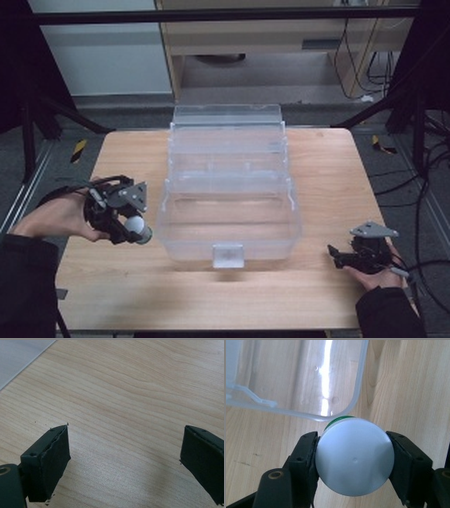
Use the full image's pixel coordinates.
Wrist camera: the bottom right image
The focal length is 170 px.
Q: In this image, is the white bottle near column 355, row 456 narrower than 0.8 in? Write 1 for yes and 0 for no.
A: 0
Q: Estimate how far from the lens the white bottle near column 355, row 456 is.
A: 0.086 m
